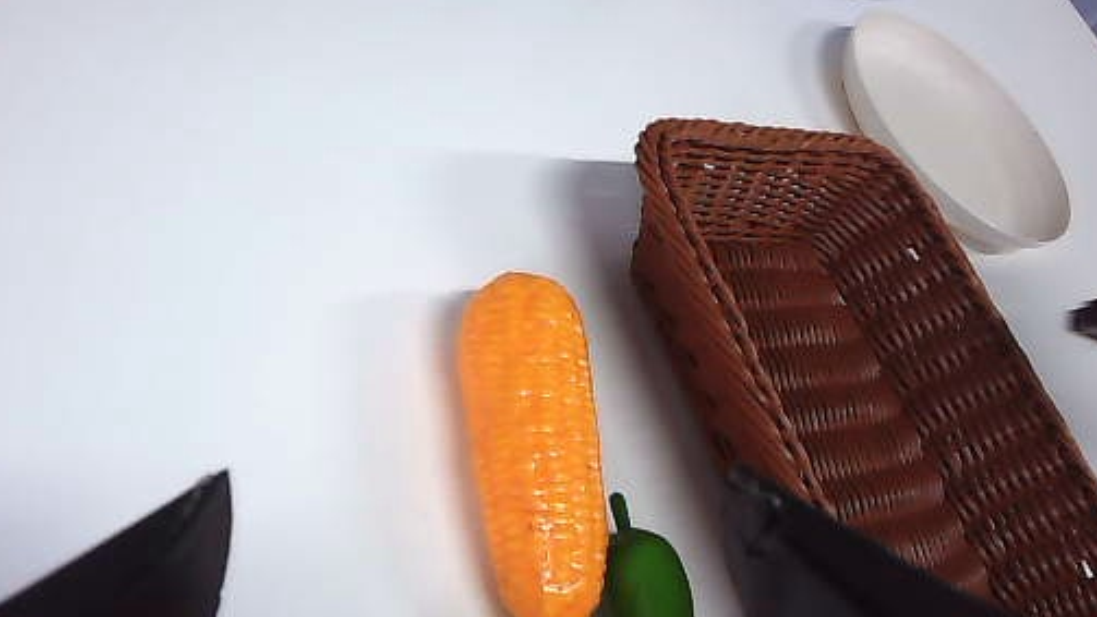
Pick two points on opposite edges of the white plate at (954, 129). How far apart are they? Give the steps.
Actual size: about 18.6 cm
Opposite edges: (852, 25), (1052, 238)
Apparent size = sqrt((1052 - 852)^2 + (238 - 25)^2) = 292 px
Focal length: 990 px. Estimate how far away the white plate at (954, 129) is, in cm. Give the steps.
Distance from the camera = focal length * actual size / apparent size = 990 * 18.6 / 292 = 63.1 cm
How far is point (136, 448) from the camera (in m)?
0.304
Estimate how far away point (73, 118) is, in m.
0.353
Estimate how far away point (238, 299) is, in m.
0.348
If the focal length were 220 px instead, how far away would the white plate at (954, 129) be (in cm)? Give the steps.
Distance from the camera = focal length * actual size / apparent size = 220 * 18.6 / 292 = 14.0 cm
